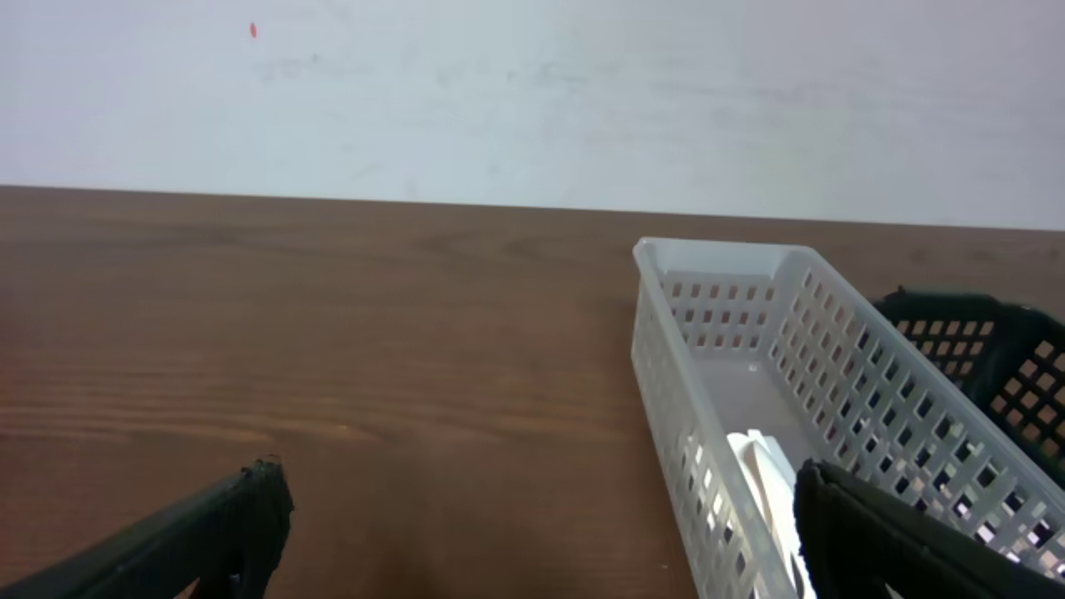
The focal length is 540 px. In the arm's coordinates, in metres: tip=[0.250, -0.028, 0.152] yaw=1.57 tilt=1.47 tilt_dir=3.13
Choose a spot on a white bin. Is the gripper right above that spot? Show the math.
White bin: pixel (771, 355)
Spot straight below the gripper: below the picture
Offset right in the picture ≈ 0.183 m
Offset up in the picture ≈ 0.245 m
Picture right, in the arm's axes = (cos(yaw), sin(yaw)) = (cos(1.57), sin(1.57)) = (0.001, 1.000)
Picture up, in the arm's axes = (-sin(yaw), cos(yaw)) = (-1.000, 0.001)
Move = offset right × picture right + offset up × picture up = 0.183 × (0.001, 1.000) + 0.245 × (-1.000, 0.001) = (-0.245, 0.183) m
Target = tip + move = (0.250, -0.028) + (-0.245, 0.183) = (0.005, 0.155) m
Distance to move = √((-0.245)² + 0.183²) = 0.306 m
Lined up (within 0.02 m)? 0.306 ≥ 0.02, so no
